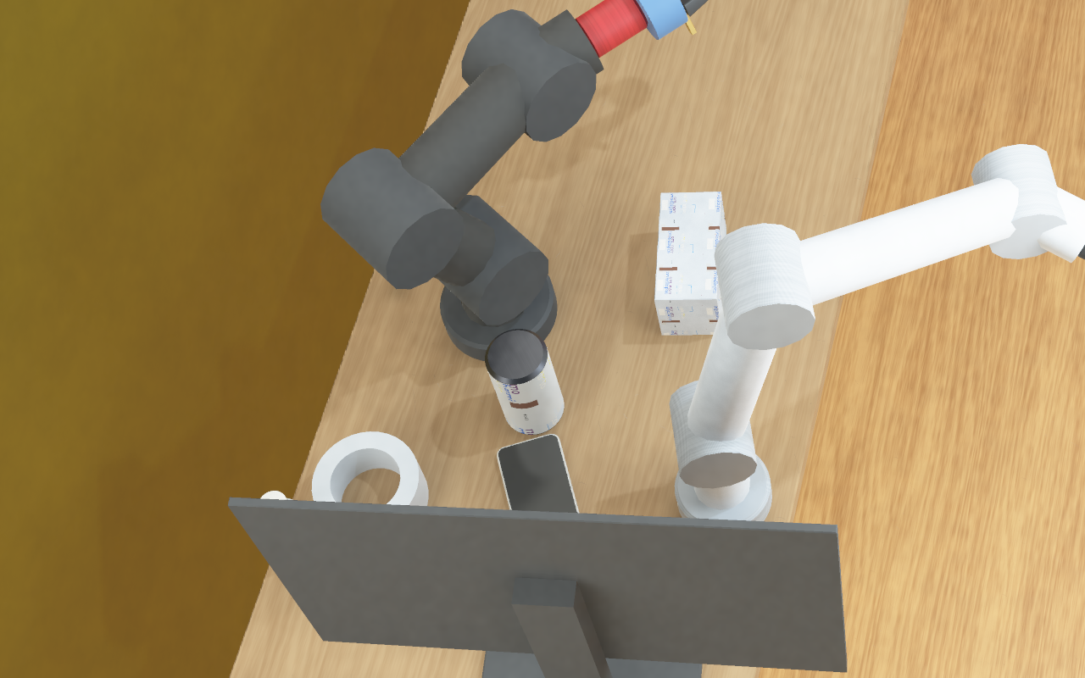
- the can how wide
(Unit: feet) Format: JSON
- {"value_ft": 0.2}
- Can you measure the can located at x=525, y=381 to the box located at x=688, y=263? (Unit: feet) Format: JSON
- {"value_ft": 0.8}
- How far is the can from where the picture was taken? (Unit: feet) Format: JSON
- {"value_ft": 6.5}
